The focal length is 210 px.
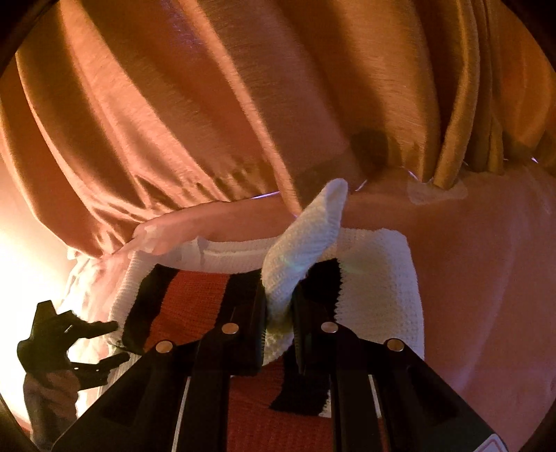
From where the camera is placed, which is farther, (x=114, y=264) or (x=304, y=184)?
(x=114, y=264)

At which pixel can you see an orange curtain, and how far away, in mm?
[209,104], 247 mm

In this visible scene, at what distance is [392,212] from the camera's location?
258 mm

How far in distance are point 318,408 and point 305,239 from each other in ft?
0.459

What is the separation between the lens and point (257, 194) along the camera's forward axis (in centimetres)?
38.3

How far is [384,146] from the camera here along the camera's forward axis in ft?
0.901

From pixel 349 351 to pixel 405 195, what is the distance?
0.896 ft

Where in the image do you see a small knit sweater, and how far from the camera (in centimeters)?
(379, 278), 18.8 centimeters

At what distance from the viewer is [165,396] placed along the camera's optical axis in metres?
0.043

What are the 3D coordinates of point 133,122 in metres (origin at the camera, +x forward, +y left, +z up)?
(0.244, 0.227, 0.167)

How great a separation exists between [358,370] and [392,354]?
0.052 feet

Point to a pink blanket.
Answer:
[486,278]

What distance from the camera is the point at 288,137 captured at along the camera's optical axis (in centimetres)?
22.8

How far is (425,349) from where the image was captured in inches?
5.56

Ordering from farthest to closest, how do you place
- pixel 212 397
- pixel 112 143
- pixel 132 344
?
pixel 112 143, pixel 132 344, pixel 212 397

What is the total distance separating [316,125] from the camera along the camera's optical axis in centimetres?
22.6

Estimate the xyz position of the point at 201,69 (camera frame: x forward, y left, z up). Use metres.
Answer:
(0.205, 0.102, 0.209)

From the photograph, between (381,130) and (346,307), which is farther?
(381,130)

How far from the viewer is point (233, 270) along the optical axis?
0.297 metres

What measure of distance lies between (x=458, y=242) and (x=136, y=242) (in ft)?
2.094
